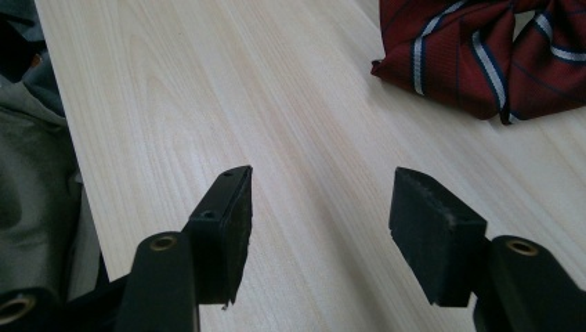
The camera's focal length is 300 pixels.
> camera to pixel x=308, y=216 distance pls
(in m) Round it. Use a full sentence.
In this image, the depth of pixel x=308, y=216 is roughly 0.16 m.
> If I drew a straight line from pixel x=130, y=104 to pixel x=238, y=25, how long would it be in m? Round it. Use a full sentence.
Pixel x=130, y=104 and pixel x=238, y=25 sit about 0.09 m from each other.
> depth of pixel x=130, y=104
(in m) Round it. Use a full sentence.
Relative to the camera, pixel x=130, y=104 sits at a depth of 0.21 m.
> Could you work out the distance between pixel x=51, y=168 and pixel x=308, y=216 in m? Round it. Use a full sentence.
Taking depth into account, pixel x=51, y=168 and pixel x=308, y=216 are 0.24 m apart.
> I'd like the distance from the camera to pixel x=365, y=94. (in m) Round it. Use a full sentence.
Pixel x=365, y=94 appears at a camera distance of 0.18 m.
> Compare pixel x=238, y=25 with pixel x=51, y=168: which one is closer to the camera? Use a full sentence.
From the camera's viewpoint, the closer of pixel x=238, y=25 and pixel x=51, y=168 is pixel x=238, y=25.
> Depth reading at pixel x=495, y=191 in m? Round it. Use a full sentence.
In camera coordinates, pixel x=495, y=191 has a depth of 0.15 m.
